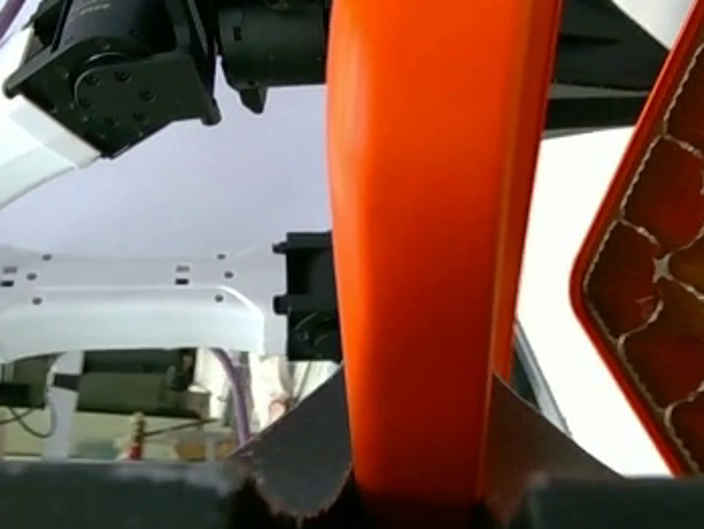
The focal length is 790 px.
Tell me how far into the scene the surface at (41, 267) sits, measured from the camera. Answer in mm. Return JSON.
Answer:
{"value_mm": 516}
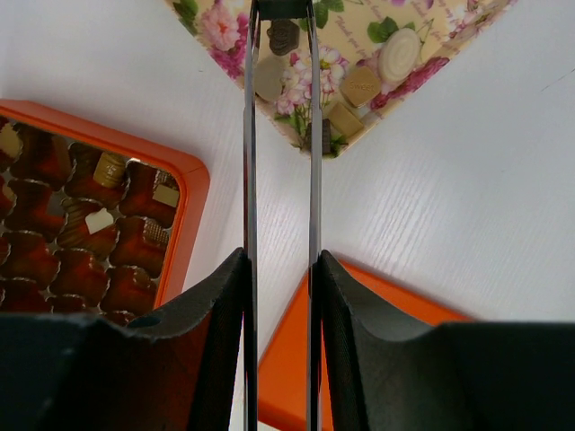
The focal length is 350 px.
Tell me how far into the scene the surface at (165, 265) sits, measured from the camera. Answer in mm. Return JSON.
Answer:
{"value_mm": 253}
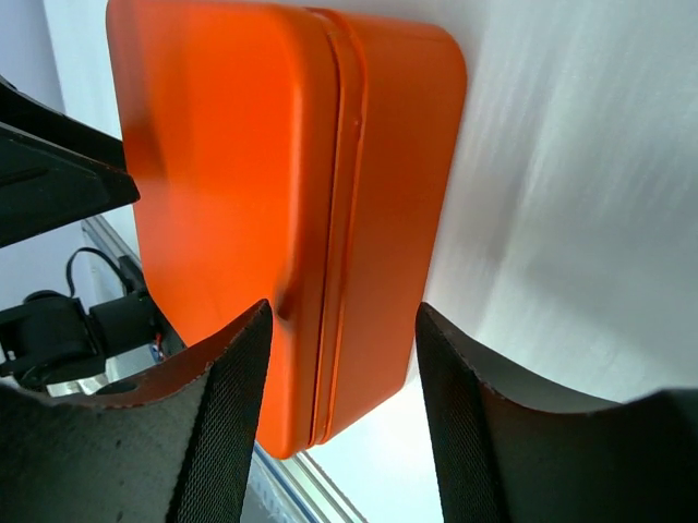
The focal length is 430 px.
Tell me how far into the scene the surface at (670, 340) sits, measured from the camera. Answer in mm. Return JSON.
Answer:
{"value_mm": 126}
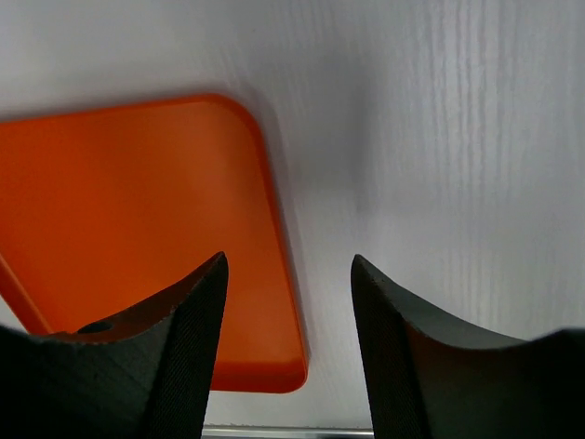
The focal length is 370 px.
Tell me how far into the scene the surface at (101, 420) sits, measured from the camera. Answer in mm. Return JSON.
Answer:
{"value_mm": 59}
